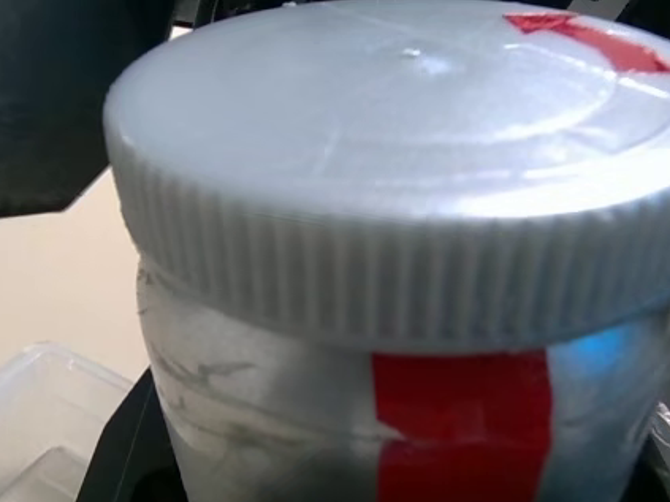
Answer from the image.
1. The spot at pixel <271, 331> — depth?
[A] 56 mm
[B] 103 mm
A
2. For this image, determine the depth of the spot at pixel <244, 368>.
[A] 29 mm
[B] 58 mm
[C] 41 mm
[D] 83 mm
B
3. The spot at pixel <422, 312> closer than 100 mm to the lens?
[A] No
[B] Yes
B
